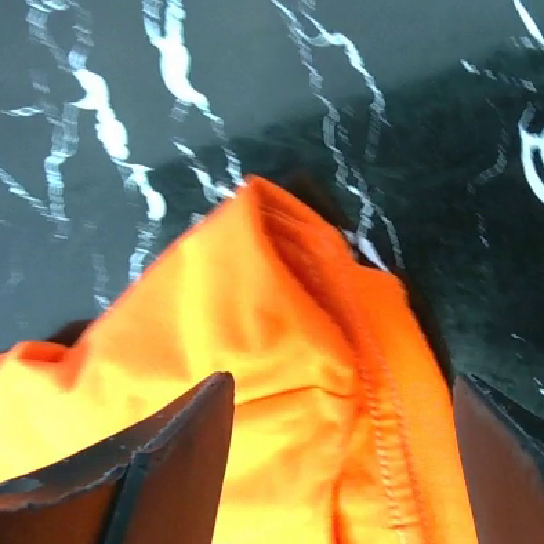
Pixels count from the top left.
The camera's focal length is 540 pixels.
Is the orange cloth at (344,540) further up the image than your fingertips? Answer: No.
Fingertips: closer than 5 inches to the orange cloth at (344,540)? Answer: Yes.
